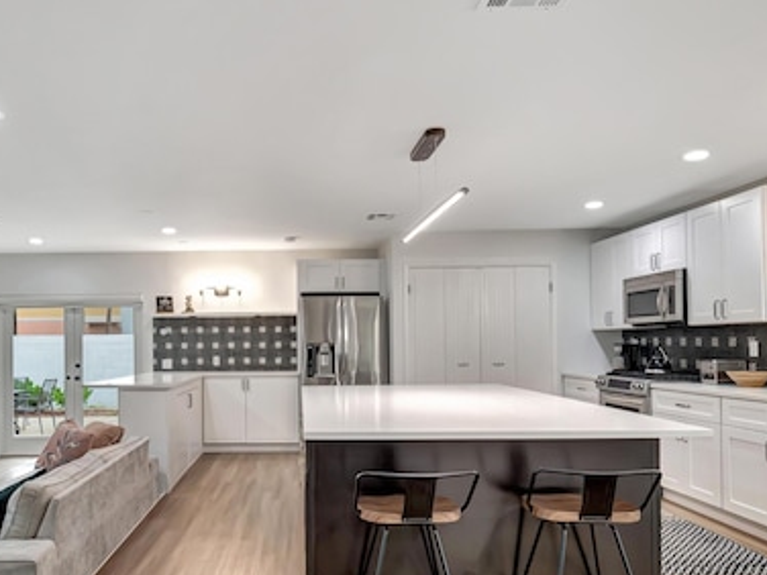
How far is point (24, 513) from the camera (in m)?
2.623
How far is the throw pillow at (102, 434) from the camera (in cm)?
393.2
